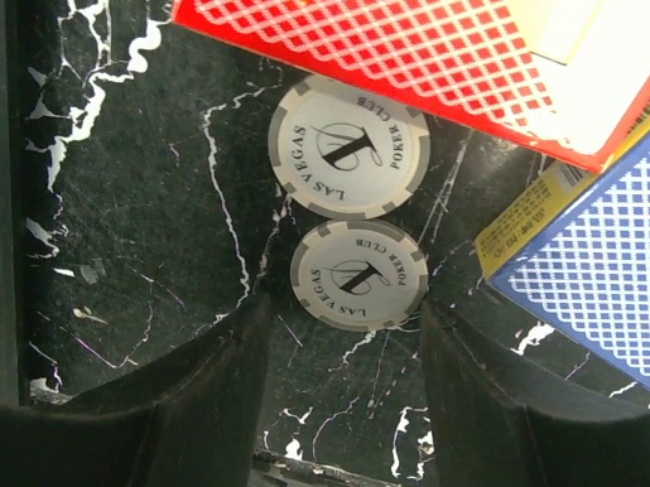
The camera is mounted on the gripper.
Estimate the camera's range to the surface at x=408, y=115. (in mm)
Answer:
116 mm
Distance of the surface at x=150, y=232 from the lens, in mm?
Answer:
147 mm
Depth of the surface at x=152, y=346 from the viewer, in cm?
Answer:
17.4 cm
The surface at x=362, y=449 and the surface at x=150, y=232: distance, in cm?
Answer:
11.6 cm
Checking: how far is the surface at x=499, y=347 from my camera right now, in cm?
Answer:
9.9 cm
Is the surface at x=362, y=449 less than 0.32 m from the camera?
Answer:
yes
